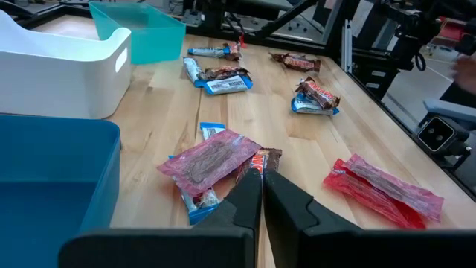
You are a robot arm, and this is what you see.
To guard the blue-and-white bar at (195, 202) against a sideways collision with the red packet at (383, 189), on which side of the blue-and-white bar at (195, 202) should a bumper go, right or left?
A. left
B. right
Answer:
B
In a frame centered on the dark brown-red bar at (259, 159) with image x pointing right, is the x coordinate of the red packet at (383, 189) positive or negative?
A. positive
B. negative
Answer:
A
